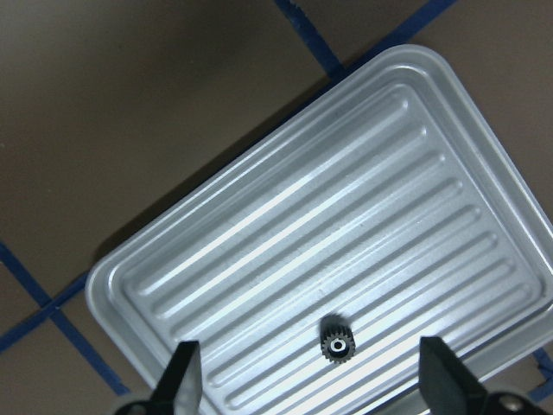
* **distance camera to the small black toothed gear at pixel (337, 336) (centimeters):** 26
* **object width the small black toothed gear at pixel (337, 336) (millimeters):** 21
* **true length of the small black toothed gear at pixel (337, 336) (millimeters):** 31
